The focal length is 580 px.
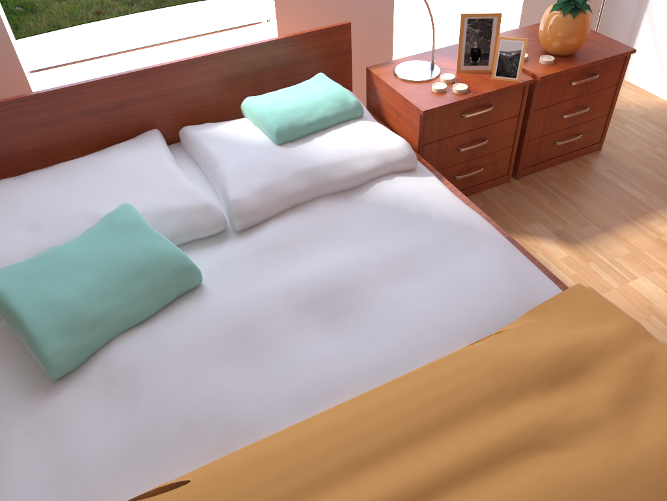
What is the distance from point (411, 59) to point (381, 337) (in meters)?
1.22

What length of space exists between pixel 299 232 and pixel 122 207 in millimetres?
469

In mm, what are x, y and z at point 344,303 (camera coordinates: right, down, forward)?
(26, 127, 1379)

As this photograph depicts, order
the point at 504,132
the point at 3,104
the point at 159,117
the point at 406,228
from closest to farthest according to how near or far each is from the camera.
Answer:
the point at 406,228
the point at 3,104
the point at 159,117
the point at 504,132

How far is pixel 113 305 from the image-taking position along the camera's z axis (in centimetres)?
130

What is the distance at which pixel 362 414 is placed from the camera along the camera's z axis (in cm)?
112

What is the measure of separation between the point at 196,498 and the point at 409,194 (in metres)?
1.00

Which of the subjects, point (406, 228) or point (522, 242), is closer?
point (406, 228)

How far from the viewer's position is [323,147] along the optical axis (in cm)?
175

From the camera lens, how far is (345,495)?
1.01m

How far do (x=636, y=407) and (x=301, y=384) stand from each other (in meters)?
0.65

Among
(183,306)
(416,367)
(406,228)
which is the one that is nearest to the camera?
(416,367)

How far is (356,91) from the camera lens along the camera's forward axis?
252 centimetres

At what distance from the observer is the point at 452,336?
128 cm

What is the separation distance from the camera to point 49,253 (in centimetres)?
136

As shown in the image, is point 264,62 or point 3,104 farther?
point 264,62

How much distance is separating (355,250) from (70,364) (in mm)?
730

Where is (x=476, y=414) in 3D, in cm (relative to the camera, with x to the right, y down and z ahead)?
(28, 32, 111)

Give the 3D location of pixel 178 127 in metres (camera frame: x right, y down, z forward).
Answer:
(-0.53, -0.42, 1.98)

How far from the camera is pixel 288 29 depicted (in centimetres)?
222

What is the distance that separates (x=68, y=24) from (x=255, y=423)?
11.5ft

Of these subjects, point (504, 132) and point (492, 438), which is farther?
point (504, 132)

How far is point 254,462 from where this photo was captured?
1053mm
